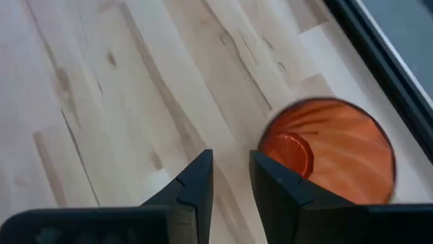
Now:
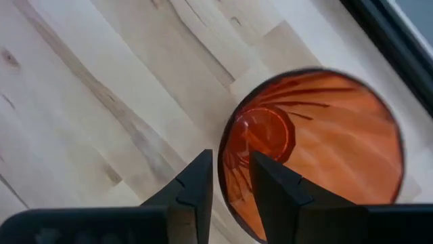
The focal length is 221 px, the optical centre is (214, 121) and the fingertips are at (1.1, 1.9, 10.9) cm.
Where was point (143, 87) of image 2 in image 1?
[199, 98]
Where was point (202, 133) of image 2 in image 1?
[236, 144]
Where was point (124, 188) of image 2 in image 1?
[164, 174]
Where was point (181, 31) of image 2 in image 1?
[240, 67]
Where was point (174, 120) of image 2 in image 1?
[216, 127]
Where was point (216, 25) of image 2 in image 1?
[265, 66]
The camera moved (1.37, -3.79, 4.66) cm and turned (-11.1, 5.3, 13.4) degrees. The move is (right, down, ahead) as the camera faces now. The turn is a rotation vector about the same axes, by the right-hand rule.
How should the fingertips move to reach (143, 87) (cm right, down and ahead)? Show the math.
Match in image 1: (199, 98)
Lens distortion: small
With the camera's turn undone = (199, 98) rotated by (11.1, -5.3, -13.4) degrees = (167, 60)
Disparity in y = 60 − 87 = -27 px
Pixels from centre = 60 − 121 = -61 px
Depth = (focal length × move down − pixels from centre × move ahead) ÷ disparity = (221 × (-3.79) − (-61) × 4.66) ÷ (-27) = (-837.59 − (-284.26)) ÷ (-27) = -553.33 ÷ (-27) = 20.5 cm
Right of the camera = (x − centre x) × depth ÷ focal length = (143 − 214) × 20.5 ÷ 221 = -6.6 cm
Down from the camera = (y − centre y) × depth ÷ focal length = (87 − 121) × 20.5 ÷ 221 = -3.2 cm
Offset = (right, down, depth) − fingertips = (-6.6, -3.2, 20.5) − (1.1, 1.9, 10.9) = (-7.7, -5.1, 9.6) cm
Between the fingers? no
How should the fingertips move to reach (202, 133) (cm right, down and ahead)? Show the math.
Match in image 1: (236, 144)
Lens distortion: small
With the camera's turn undone = (236, 144) rotated by (11.1, -5.3, -13.4) degrees = (215, 98)
Disparity in y = 98 − 133 = -35 px
Pixels from centre = 98 − 121 = -23 px
Depth = (focal length × move down − pixels from centre × move ahead) ÷ disparity = (221 × (-3.79) − (-23) × 4.66) ÷ (-35) = (-837.59 − (-107.18)) ÷ (-35) = -730.41 ÷ (-35) = 20.9 cm
Right of the camera = (x − centre x) × depth ÷ focal length = (202 − 214) × 20.9 ÷ 221 = -1.1 cm
Down from the camera = (y − centre y) × depth ÷ focal length = (133 − 121) × 20.9 ÷ 221 = 1.1 cm
Offset = (right, down, depth) − fingertips = (-1.1, 1.1, 20.9) − (1.1, 1.9, 10.9) = (-2.2, -0.8, 10.0) cm
Between the fingers? no
